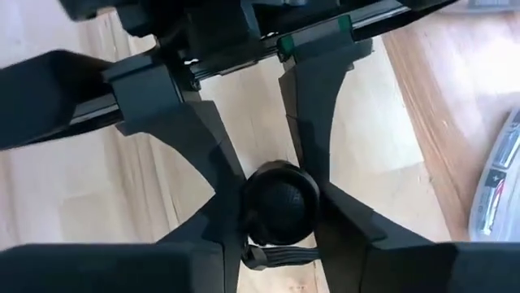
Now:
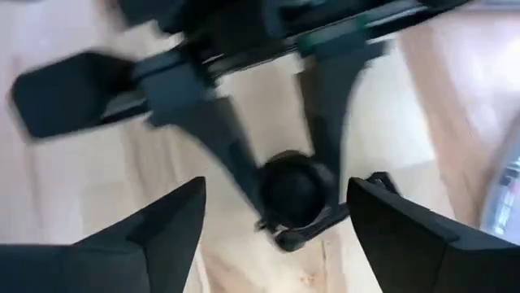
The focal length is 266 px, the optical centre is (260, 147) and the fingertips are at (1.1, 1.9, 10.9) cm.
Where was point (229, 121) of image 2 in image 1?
[210, 128]
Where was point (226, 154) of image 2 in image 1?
[205, 163]
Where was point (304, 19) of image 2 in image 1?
[285, 20]
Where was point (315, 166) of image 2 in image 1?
[306, 178]
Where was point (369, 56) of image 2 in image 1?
[352, 58]
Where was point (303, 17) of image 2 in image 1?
[284, 17]
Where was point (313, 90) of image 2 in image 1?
[294, 93]
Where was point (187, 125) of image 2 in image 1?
[163, 129]
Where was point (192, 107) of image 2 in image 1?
[169, 112]
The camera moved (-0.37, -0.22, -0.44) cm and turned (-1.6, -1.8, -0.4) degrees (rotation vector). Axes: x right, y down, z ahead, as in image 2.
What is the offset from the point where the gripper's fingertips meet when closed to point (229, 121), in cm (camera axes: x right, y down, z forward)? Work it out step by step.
In image 1: (210, 128)
Lens distortion: small
With the camera's turn undone = (210, 128) rotated by (1.6, 1.8, 0.4) degrees = (219, 120)
Shift in x = 219 − 229 = -10 px
Pixels from centre = 219 − 260 = -41 px
Depth = (focal length × move right − pixels from centre × move ahead) ÷ shift = (266 × (-0.37) − (-41) × (-0.44)) ÷ (-10) = (-98.42 − 18.04) ÷ (-10) = -116.46 ÷ (-10) = 11.6 cm
Right of the camera = (x − centre x) × depth ÷ focal length = (229 − 260) × 11.6 ÷ 266 = -1.4 cm
Down from the camera = (y − centre y) × depth ÷ focal length = (121 − 147) × 11.6 ÷ 266 = -1.1 cm
Offset = (right, down, depth) − fingertips = (-1.4, -1.1, 11.6) − (1.1, 1.9, 10.9) = (-2.5, -3.0, 0.7) cm
Between the fingers? no
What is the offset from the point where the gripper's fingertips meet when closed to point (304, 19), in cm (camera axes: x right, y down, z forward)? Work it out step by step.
In image 1: (285, 20)
Lens distortion: small
With the camera's turn undone = (285, 20) rotated by (1.6, 1.8, 0.4) degrees = (295, 10)
Shift in x = 295 − 304 = -9 px, too small to triangulate
Depth ≈ 10.6 cm
Right of the camera = (x − centre x) × depth ÷ focal length = (304 − 260) × 10.6 ÷ 266 = 1.8 cm
Down from the camera = (y − centre y) × depth ÷ focal length = (19 − 147) × 10.6 ÷ 266 = -5.1 cm
Offset = (right, down, depth) − fingertips = (1.8, -5.1, 10.6) − (1.1, 1.9, 10.9) = (0.7, -7.0, -0.3) cm
Between the fingers? no
